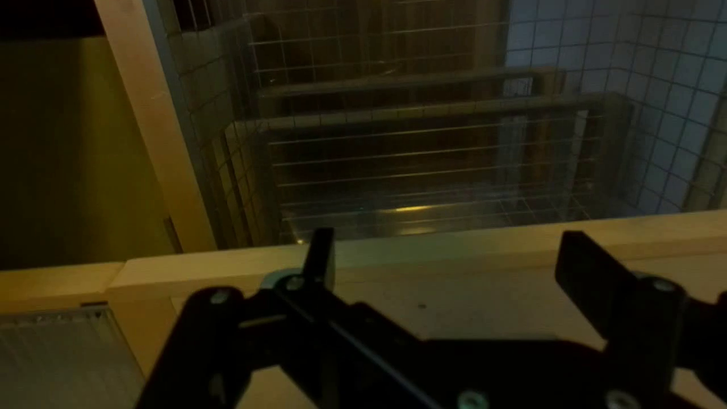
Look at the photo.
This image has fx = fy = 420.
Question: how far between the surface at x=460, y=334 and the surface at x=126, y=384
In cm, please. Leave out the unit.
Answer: 30.7

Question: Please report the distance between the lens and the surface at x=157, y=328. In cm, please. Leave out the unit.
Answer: 34.0

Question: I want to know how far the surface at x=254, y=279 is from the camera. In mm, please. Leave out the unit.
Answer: 316

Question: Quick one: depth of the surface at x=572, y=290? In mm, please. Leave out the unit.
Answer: 150

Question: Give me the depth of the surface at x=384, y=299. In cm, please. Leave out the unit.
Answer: 32.5

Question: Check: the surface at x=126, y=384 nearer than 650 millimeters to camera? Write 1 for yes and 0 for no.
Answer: 1

